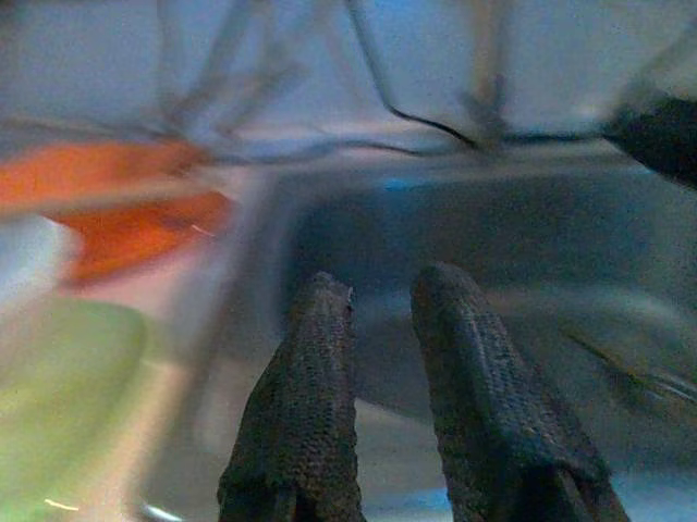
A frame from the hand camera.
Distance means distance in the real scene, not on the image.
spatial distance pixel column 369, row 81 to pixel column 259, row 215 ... 229 millimeters.
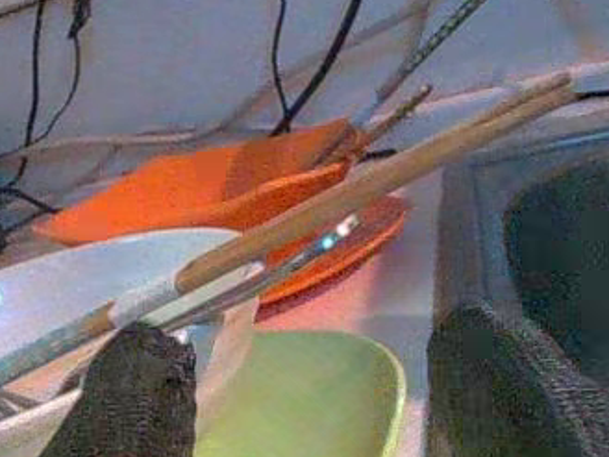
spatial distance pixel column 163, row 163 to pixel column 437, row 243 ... 200 millimeters.
